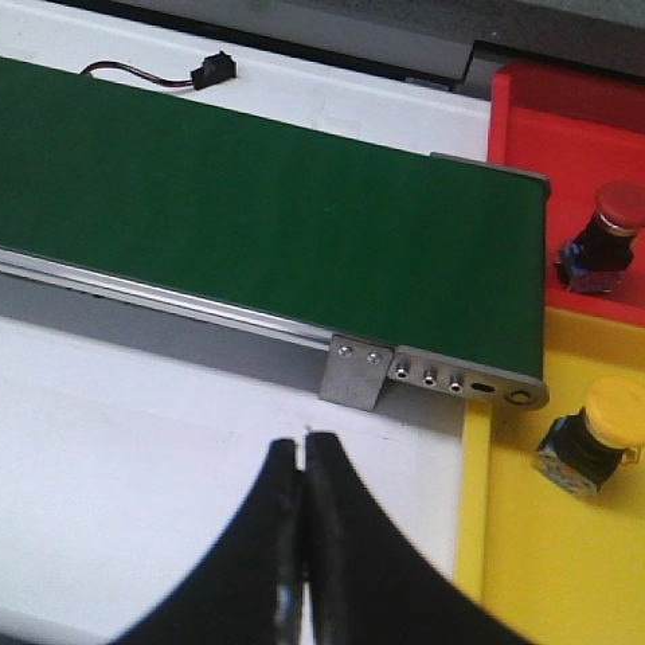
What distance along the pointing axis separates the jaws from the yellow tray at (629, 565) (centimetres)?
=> approx. 18.4 centimetres
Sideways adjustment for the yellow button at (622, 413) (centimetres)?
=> right by 15.0 centimetres
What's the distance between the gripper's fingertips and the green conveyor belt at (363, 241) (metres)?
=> approx. 0.273 metres
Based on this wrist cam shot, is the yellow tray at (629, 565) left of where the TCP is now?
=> no
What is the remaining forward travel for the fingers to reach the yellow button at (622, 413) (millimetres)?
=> approx. 182 millimetres
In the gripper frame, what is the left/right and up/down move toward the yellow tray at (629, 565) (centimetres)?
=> right by 17.0 centimetres, then down by 17.9 centimetres
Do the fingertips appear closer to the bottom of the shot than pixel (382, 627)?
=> no
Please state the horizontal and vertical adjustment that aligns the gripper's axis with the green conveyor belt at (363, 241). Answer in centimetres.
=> right by 3.2 centimetres, then down by 2.6 centimetres
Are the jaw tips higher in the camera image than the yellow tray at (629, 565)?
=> yes
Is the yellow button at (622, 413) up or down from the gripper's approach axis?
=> down
